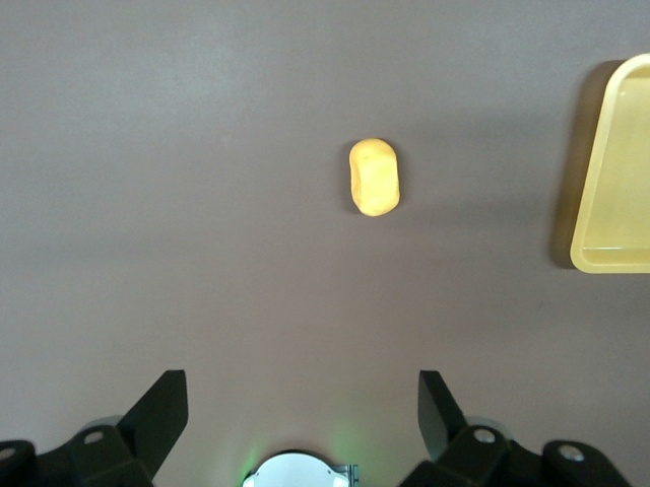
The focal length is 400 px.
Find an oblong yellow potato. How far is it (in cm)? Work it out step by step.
Location: (373, 159)
Opposite edges: (372, 139), (377, 215)
Span in the image = √((377 - 372)² + (215 - 139)²) = 76 px
Physical span ≈ 9.1 cm
Distance = focal length · physical span / span in the image = 400 · 9.1 / 76 = 47.9 cm
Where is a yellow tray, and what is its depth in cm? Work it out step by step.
Location: (610, 242)
Opposite edges: (610, 79), (610, 272)
Span in the image = 272 - 79 = 193 px
Physical span ≈ 24.0 cm
Distance = focal length · physical span / span in the image = 400 · 24.0 / 193 = 49.7 cm
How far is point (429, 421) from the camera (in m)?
0.134
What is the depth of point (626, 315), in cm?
55.5
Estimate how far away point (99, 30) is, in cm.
45.1
